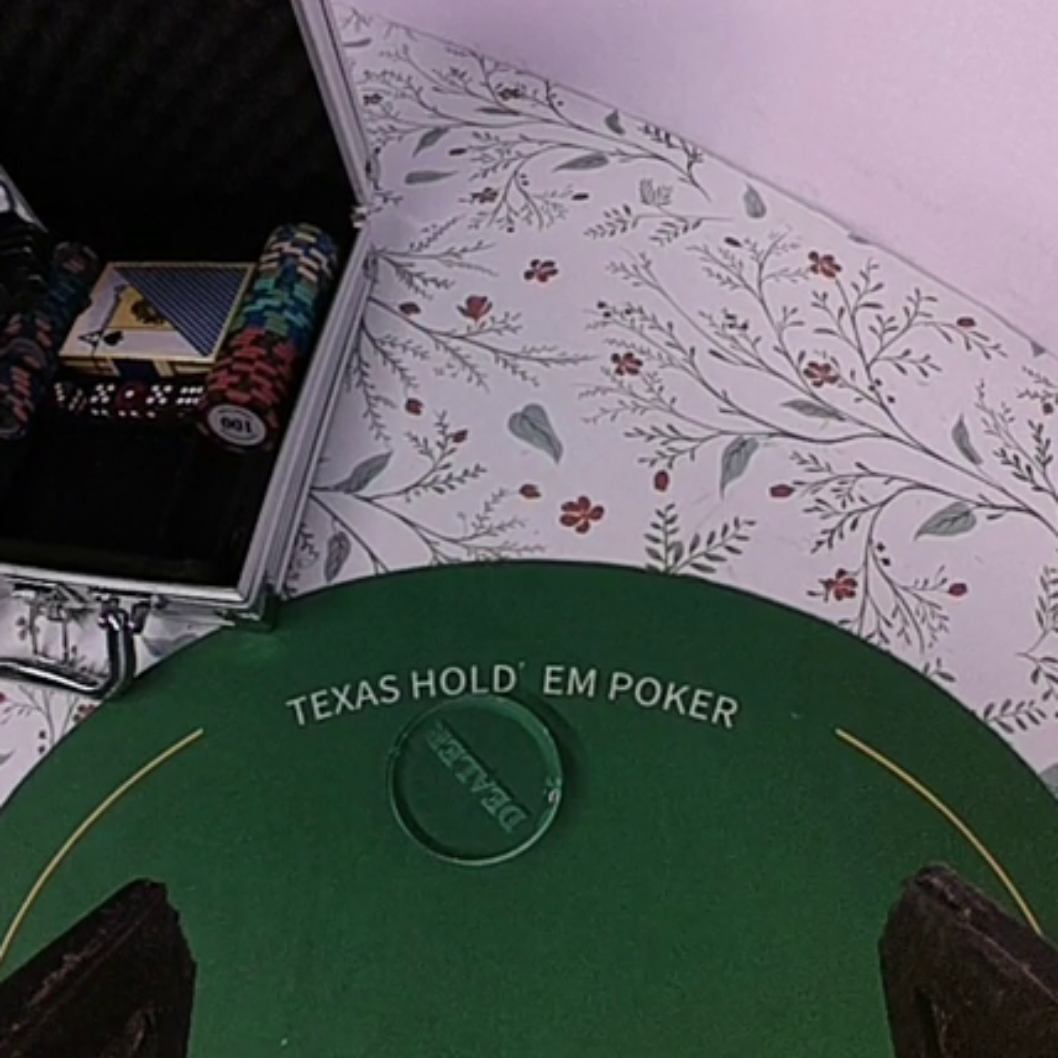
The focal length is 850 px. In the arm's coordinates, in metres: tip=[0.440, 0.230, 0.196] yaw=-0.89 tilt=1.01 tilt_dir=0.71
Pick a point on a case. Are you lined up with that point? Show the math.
Case: pixel (144, 60)
Going straight down, the gripper lands at: (566, 962)
Error right in the image ≈ -0.170 m
Error up in the image ≈ 0.335 m
Image right, in the arm's axes = (cos(yaw), sin(yaw)) = (cos(-0.89), sin(-0.89)) = (0.629, -0.777)
Image up, in the arm's axes = (-sin(yaw), cos(yaw)) = (0.777, 0.629)
Move = error right × image right + error up × image up = -0.170 × (0.629, -0.777) + 0.335 × (0.777, 0.629) = (0.153, 0.343) m
Goal = tip + move = (0.440, 0.230) + (0.153, 0.343) = (0.593, 0.573) m
Length of the move = √(0.153² + 0.343²) = 0.376 m
Lined up (within 0.02 m)? 0.376 ≥ 0.02, so no
